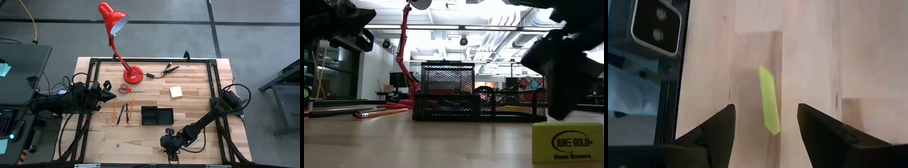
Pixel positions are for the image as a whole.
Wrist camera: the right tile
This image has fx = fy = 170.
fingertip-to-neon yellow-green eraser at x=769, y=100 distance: 27 millimetres.
